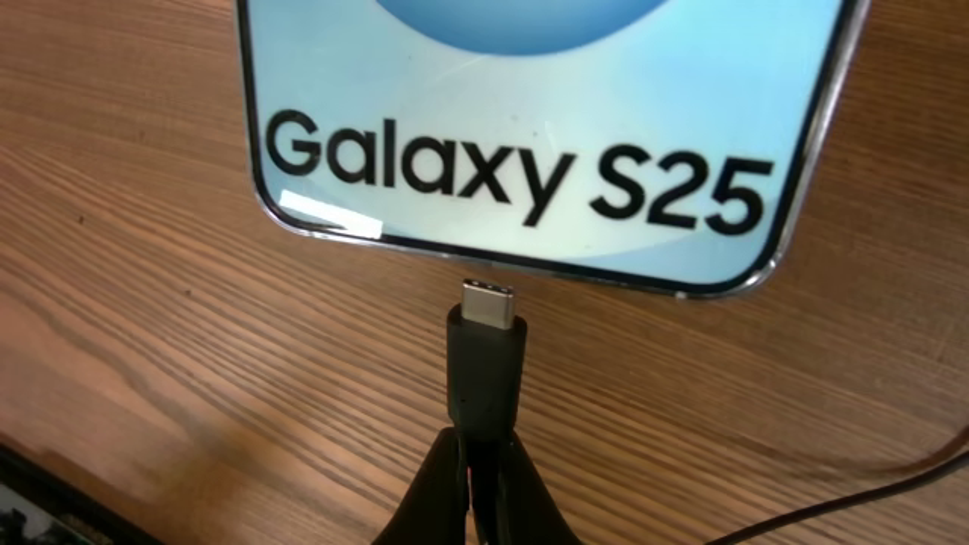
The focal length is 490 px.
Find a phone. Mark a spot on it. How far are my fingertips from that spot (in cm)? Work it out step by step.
Where the fingertips would meet: pixel (478, 451), depth ≈ 9.5 cm
Phone: pixel (573, 138), depth ≈ 5.8 cm
Forward = object depth - fingertip depth = 5.8 - 9.5 = -3.7 cm
Right of the fingertips ≈ 1.1 cm
Down from the fingertips ≈ -5.1 cm
Straight-line distance = √(forward² + right² + down²) = √((-3.7)² + 1.1² + (-5.1)²) = 6.4 cm
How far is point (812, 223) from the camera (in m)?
0.210
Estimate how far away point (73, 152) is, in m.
0.333
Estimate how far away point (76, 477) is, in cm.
36.2
